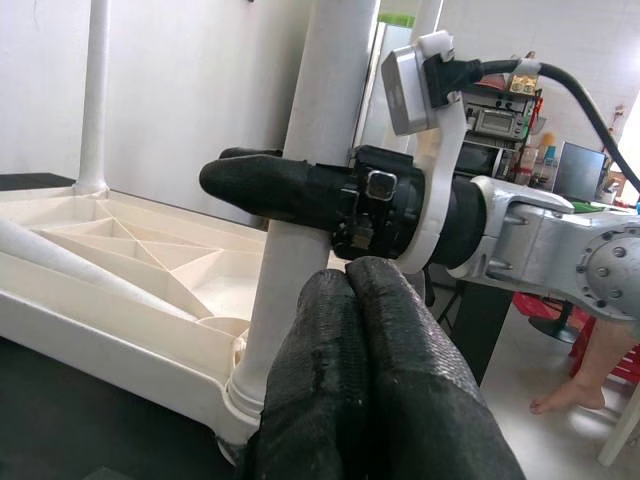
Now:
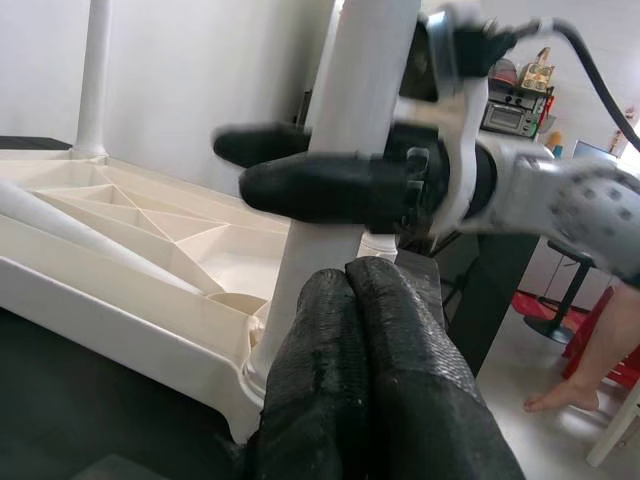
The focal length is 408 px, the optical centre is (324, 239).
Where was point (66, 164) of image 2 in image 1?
[70, 200]
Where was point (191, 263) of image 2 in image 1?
[187, 291]
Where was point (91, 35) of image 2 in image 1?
[88, 79]
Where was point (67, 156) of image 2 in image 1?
[70, 192]
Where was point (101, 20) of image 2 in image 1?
[97, 65]
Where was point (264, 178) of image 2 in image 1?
moved
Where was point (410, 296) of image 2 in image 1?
on the gripper
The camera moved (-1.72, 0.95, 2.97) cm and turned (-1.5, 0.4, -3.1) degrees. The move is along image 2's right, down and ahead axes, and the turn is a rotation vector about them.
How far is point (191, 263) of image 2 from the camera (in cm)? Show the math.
Match in image 1: (187, 291)
Lens distortion: small
With the camera's turn undone = (187, 291) rotated by (1.5, -0.4, 3.1) degrees = (182, 273)
Shift in y = 273 − 263 = 10 px
Pixels from centre = 273 − 239 = 34 px
Depth = (focal length × move down − pixels from centre × move ahead) / shift = (408 × 0.95 − 34 × 2.97) / 10 = (387.6 − 100.98) / 10 = 286.62 / 10 = 28.7 cm
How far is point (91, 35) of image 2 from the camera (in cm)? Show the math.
Match in image 1: (88, 79)
Lens distortion: small
With the camera's turn undone = (88, 79) rotated by (1.5, -0.4, 3.1) degrees = (91, 53)
Shift in y = 53 − 35 = 18 px
Pixels from centre = 53 − 239 = -186 px
Depth = (focal length × move down − pixels from centre × move ahead) / shift = (408 × 0.95 − (-186) × 2.97) / 18 = (387.6 − (-552.42)) / 18 = 940.02 / 18 = 52.2 cm
